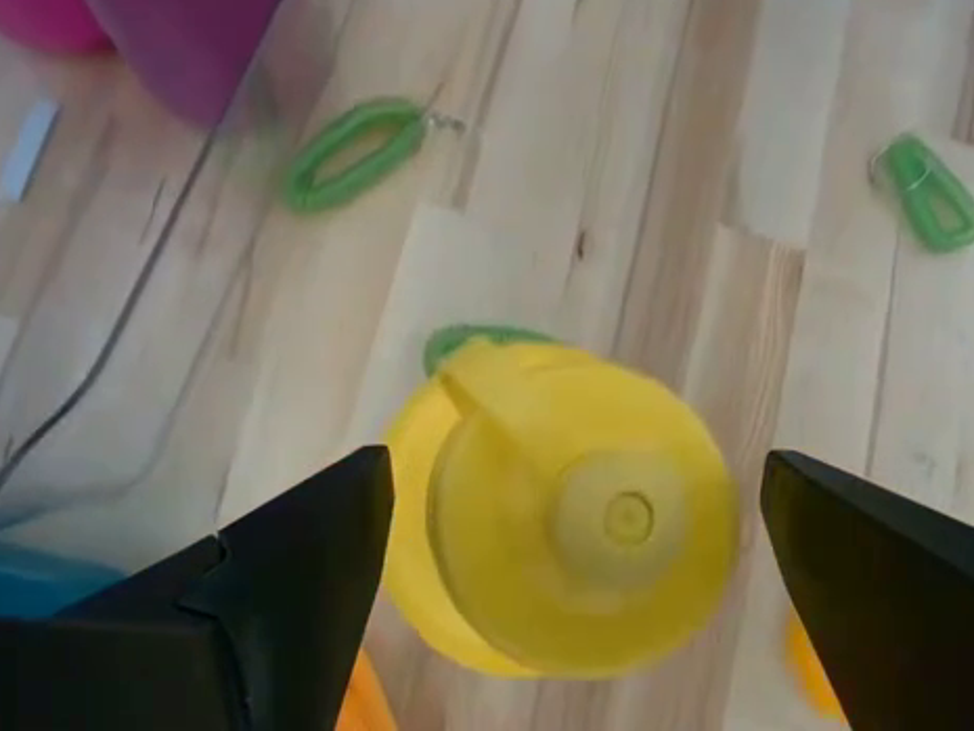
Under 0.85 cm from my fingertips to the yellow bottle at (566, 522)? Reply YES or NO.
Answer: NO.
